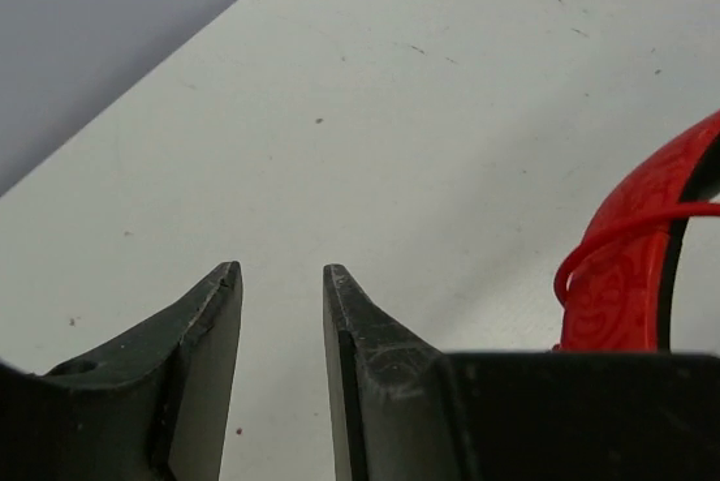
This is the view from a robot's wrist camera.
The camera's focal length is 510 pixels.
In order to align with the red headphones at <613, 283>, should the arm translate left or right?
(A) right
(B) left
A
